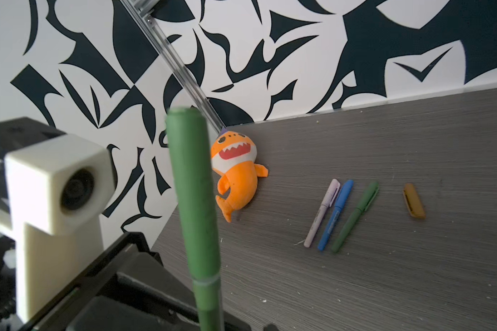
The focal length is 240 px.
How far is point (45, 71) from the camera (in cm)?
55.4
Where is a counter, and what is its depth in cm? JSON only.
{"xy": [417, 316], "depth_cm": 29.5}
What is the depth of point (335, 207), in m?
0.431
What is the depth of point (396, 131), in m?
0.457
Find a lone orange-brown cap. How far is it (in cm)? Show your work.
Position in the image: (413, 201)
Opposite edges: (406, 184), (420, 219)
Size in pixels = √((420 − 406)² + (219 − 184)²) = 38 px
Actual size ≈ 5.8 cm
Depth = focal length × actual size / size in pixels = 240 × 5.8 / 38 = 36.6 cm
